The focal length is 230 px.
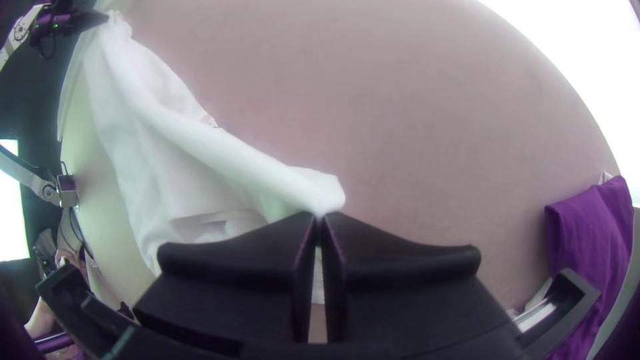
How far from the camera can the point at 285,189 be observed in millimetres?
117

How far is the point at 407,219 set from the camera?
159 mm

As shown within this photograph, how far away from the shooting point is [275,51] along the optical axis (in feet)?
0.611

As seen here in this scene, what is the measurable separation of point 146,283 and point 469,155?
438 mm

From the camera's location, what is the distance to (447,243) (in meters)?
0.151

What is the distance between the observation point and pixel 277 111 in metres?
0.184

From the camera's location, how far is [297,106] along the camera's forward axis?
180 millimetres

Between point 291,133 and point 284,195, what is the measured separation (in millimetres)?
74

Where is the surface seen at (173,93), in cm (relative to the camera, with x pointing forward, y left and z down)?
(20.6, 16.1, -6.5)

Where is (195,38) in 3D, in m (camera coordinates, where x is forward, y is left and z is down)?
(0.211, 0.144, -0.132)

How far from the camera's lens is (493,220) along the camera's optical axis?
14.1cm

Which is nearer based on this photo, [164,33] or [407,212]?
[407,212]

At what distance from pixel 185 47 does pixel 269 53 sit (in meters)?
0.123

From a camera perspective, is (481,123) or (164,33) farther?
(164,33)

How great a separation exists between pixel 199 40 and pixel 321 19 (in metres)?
0.141

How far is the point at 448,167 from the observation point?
0.153 metres

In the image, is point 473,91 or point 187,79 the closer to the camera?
point 473,91

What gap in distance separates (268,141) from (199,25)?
0.174 meters

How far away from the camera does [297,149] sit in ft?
0.589

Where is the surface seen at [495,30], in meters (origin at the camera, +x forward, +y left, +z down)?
(0.140, -0.160, -0.112)

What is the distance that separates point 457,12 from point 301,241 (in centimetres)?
21.6
